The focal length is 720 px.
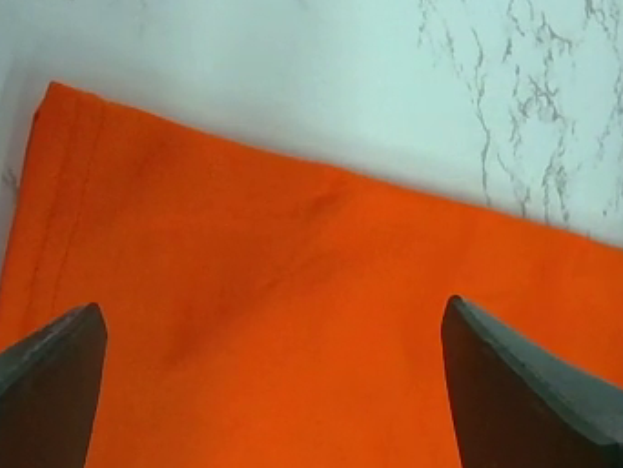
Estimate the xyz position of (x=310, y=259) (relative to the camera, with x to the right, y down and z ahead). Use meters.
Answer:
(-0.001, 0.009, 0.247)

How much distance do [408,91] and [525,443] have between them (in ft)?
0.606

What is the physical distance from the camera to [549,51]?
1.003 feet

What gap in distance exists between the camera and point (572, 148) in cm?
32.1

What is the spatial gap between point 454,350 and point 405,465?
0.155 m

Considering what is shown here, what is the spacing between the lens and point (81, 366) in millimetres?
128

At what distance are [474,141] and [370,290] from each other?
0.253ft

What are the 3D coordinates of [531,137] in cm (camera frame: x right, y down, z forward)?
(9.3, -4.1, 30.6)

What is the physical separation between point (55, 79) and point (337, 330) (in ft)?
0.417

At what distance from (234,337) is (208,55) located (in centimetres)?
9.1

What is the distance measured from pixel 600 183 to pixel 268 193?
0.178 m

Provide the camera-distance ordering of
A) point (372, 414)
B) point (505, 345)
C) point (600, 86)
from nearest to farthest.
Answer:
point (505, 345)
point (372, 414)
point (600, 86)

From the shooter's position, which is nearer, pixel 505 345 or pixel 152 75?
pixel 505 345

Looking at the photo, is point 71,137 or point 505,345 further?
point 71,137

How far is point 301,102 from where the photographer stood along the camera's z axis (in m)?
0.243

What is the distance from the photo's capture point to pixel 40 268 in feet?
0.654

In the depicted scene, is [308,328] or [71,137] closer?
[71,137]

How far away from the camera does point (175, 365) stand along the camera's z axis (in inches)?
8.89

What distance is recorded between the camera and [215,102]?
0.743 ft

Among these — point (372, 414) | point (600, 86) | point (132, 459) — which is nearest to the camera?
point (132, 459)

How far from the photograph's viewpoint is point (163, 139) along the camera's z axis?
211 millimetres

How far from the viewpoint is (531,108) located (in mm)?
304

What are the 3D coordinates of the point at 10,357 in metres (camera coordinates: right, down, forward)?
(-0.047, 0.019, 0.109)
